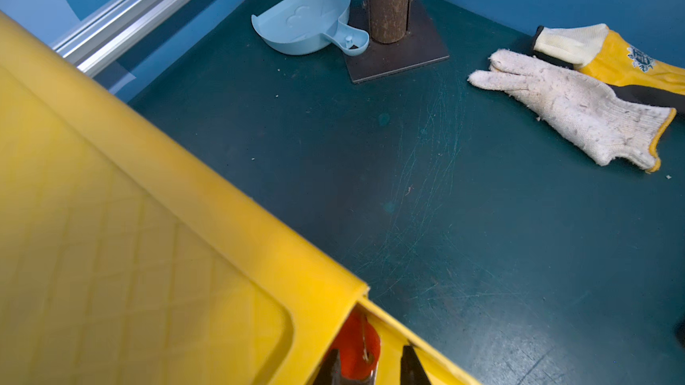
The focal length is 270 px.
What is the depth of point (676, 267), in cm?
27.3
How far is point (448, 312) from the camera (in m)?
0.259
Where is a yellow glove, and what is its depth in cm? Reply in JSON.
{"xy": [640, 68], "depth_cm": 33.2}
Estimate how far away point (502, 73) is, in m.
0.348
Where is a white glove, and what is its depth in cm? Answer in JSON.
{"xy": [573, 105], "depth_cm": 31.6}
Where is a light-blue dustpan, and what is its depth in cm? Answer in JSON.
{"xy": [304, 18], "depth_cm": 38.9}
